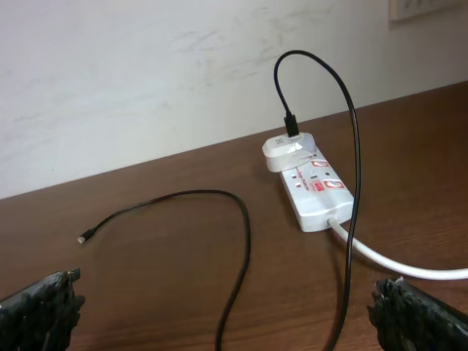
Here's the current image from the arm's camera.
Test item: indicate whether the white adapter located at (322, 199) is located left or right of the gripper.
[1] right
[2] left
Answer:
[1] right
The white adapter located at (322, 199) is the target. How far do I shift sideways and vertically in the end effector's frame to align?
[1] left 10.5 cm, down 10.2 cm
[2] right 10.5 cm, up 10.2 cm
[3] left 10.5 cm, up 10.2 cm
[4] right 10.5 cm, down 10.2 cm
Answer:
[4] right 10.5 cm, down 10.2 cm
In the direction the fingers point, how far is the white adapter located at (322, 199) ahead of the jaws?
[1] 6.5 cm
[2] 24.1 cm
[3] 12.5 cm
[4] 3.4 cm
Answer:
[2] 24.1 cm
